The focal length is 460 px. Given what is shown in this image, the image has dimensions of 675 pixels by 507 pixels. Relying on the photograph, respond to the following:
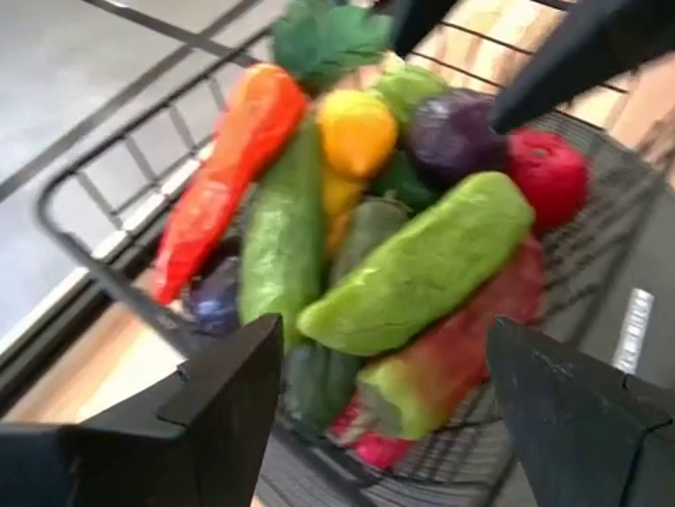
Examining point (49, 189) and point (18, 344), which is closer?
point (49, 189)

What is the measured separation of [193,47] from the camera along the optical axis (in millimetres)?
1865

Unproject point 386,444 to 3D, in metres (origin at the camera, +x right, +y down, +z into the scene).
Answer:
(0.023, 0.091, 0.215)

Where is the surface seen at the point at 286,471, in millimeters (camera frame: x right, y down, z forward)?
(-28, 119, 249)

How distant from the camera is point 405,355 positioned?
183mm

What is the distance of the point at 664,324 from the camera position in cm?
27.8

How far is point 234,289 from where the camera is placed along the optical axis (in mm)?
255

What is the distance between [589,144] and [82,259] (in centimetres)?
36.8

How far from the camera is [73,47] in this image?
6.237ft

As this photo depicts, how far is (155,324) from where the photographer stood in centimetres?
17.0

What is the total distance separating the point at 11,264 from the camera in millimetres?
1331

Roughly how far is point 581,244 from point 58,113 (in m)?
1.879

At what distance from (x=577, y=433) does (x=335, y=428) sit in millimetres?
164

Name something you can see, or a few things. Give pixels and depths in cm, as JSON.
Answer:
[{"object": "dark green cucumber", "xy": [281, 231], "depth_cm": 22.7}, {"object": "red apple", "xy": [549, 172], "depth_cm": 27.6}, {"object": "red-orange carrot", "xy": [229, 155], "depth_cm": 24.0}, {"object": "yellow lemon", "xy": [352, 130], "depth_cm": 27.7}]

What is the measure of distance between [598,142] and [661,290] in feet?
0.448

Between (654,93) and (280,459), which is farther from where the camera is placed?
(654,93)

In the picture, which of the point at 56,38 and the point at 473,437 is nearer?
the point at 473,437

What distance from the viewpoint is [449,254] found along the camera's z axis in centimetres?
19.6
